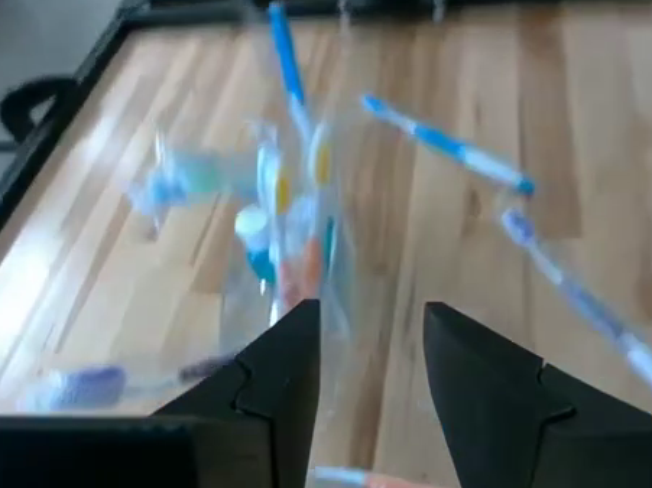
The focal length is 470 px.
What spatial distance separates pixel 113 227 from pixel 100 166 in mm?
93

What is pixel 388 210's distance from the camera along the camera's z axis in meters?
0.395

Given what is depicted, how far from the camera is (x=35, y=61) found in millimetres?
2389

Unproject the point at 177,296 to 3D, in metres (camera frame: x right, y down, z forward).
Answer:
(-0.124, 0.044, 0.390)

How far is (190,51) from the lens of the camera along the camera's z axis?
23.11 inches

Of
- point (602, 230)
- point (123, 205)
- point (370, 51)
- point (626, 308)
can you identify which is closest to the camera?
point (626, 308)

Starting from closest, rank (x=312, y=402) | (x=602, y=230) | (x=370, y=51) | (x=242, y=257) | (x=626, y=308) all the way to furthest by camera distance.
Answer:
1. (x=312, y=402)
2. (x=626, y=308)
3. (x=602, y=230)
4. (x=242, y=257)
5. (x=370, y=51)

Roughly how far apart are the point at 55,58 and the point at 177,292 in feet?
8.259

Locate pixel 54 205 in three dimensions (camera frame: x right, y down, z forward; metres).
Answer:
(-0.281, -0.040, 0.483)

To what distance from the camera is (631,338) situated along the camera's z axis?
296 millimetres

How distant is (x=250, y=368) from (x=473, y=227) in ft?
1.066

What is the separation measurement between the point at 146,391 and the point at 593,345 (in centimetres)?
31.5

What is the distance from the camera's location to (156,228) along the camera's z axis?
437 millimetres

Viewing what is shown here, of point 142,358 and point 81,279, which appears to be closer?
point 142,358

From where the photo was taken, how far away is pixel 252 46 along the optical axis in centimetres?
56.6

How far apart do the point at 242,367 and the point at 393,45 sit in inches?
19.91

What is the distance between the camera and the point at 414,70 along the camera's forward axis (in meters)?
0.484

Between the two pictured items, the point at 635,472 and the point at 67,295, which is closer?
the point at 635,472

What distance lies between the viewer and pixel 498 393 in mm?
69

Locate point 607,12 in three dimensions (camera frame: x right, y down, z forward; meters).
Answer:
(0.288, -0.237, 0.472)

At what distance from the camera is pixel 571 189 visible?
369 millimetres

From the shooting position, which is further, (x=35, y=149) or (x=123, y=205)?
(x=35, y=149)

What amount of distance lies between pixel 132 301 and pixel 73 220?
132mm
